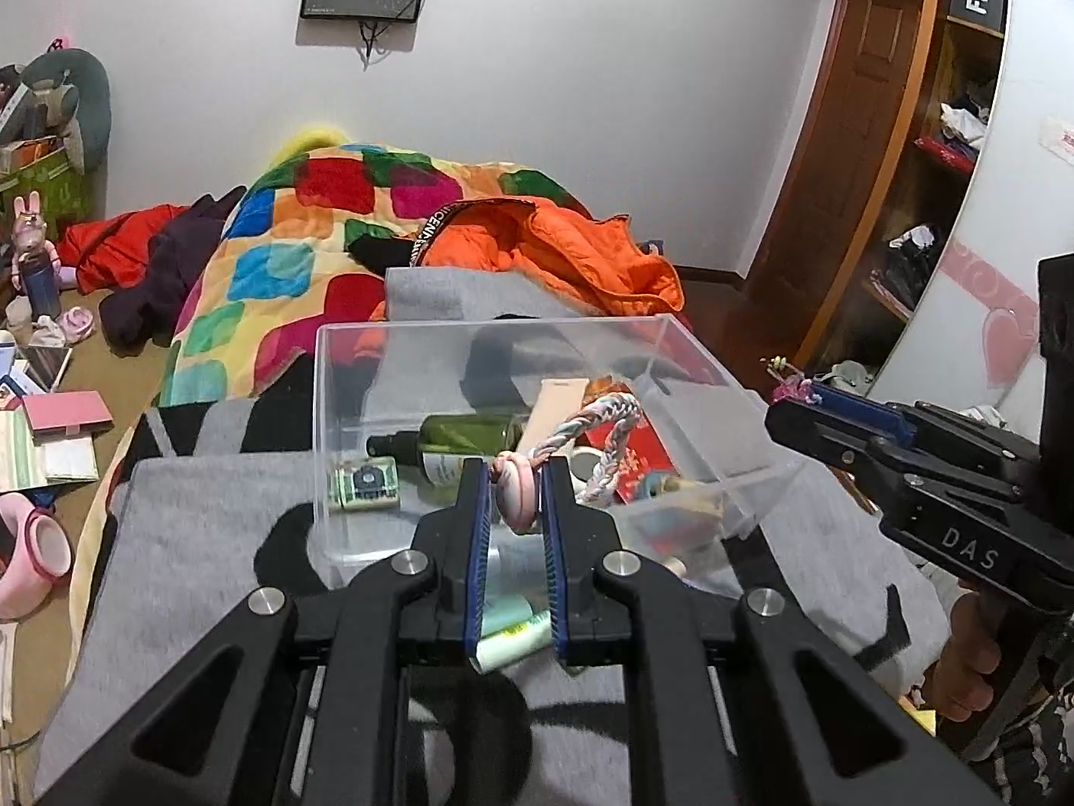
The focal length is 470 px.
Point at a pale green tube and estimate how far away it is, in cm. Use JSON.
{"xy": [519, 641], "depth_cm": 18.5}
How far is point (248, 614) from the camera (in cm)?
5.7
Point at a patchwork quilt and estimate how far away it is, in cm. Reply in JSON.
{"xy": [281, 275], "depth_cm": 60.6}
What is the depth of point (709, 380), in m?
0.305
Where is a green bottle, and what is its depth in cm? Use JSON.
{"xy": [443, 441], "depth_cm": 25.1}
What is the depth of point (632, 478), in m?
0.291
